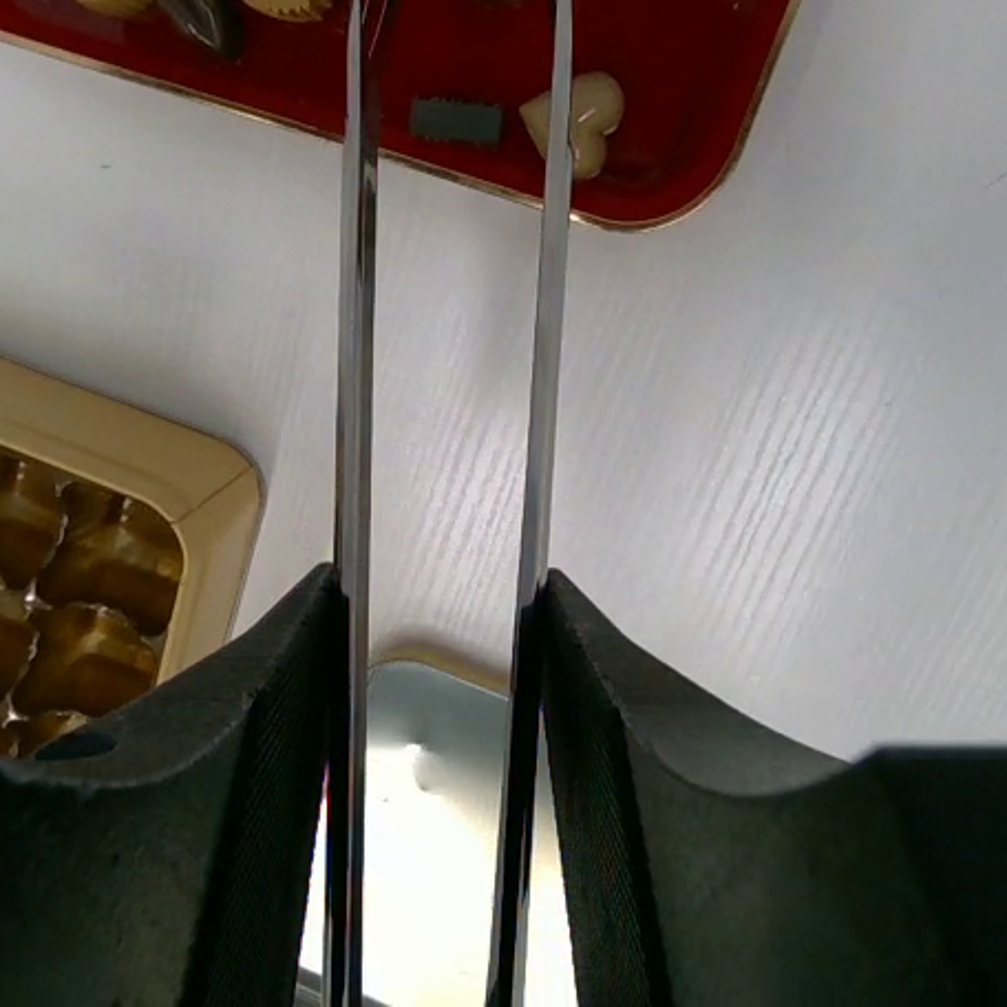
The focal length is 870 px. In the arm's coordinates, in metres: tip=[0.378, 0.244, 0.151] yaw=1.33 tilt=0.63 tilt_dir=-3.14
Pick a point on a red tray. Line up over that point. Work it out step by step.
Red tray: pixel (683, 23)
Going straight down, the gripper lands at: (516, 426)
Gap right in the picture ≈ 0.043 m
Gap up in the picture ≈ 0.115 m
Picture right, in the arm's axes = (cos(yaw), sin(yaw)) = (cos(1.33), sin(1.33)) = (0.238, 0.971)
Picture up, in the arm's axes = (-sin(yaw), cos(yaw)) = (-0.971, 0.238)
Move = gap right × picture right + gap up × picture up = 0.043 × (0.238, 0.971) + 0.115 × (-0.971, 0.238) = (-0.101, 0.069) m
Goal = tip + move = (0.378, 0.244) + (-0.101, 0.069) = (0.277, 0.313) m
Length of the move = √((-0.101)² + 0.069²) = 0.122 m
Lined up to begin with (within 0.02 m)? 0.122 ≥ 0.02, so no
